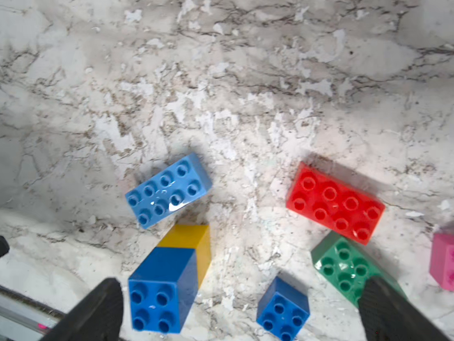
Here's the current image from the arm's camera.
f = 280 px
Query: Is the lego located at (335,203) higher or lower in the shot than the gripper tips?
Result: The lego located at (335,203) is higher in the shot.
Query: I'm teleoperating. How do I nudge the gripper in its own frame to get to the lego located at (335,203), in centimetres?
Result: The gripper should go 7 cm to the right, 4 cm down and 10 cm forward.
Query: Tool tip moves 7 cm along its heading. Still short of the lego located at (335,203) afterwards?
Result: Yes
